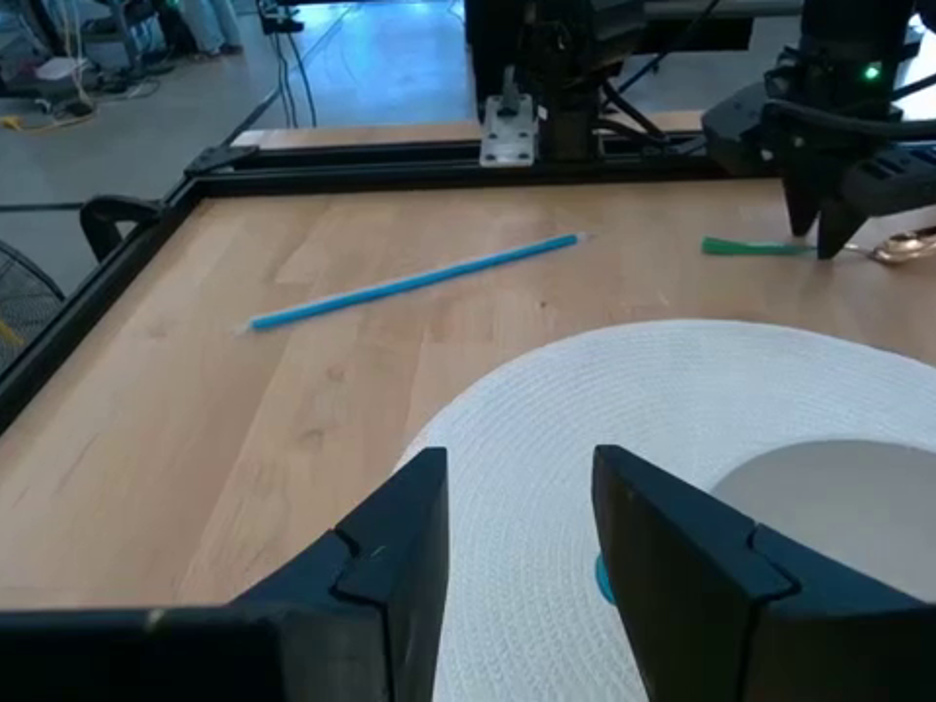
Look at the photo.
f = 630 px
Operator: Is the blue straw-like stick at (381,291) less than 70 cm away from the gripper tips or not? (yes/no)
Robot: yes
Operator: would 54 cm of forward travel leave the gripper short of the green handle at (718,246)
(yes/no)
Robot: no
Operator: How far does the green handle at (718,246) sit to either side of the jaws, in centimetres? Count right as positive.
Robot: 18.8
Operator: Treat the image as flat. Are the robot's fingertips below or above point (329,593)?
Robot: above
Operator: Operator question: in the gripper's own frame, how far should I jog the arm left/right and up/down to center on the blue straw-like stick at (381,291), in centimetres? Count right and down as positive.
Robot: -6.8, 5.9
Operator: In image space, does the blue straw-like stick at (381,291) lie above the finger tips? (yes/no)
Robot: yes
